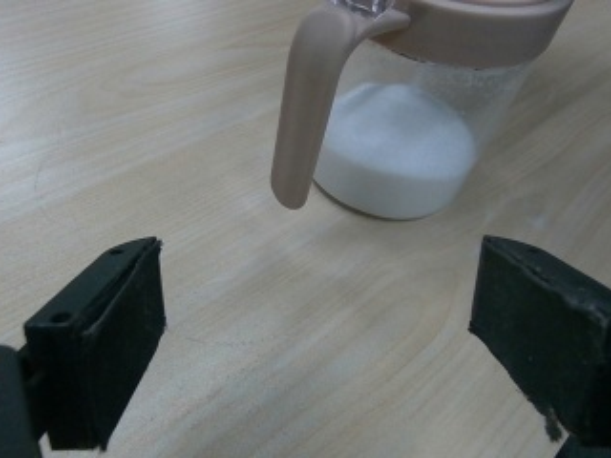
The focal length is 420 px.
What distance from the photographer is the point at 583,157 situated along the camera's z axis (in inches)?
9.65

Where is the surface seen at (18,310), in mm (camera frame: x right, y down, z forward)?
(-102, 29, 141)

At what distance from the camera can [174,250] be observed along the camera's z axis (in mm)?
166

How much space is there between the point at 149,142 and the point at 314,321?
4.88 inches

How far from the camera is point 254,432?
0.127 m

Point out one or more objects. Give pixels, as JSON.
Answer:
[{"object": "clear pink-lidded jug", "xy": [415, 115]}]

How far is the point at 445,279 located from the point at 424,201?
35 millimetres

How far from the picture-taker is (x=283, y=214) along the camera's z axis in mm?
187

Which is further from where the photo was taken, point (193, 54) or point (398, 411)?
point (193, 54)

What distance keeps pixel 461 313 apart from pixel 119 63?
0.235 metres

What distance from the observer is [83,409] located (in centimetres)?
6.3

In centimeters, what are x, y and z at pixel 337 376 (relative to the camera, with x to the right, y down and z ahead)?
(1.1, 5.1, 14.2)

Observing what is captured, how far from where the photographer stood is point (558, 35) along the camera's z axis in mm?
351

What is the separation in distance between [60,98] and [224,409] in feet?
0.624

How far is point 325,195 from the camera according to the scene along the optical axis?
0.647 feet

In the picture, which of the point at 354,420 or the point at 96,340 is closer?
the point at 96,340

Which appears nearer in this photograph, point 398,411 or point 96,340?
point 96,340

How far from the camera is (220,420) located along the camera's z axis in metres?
0.127
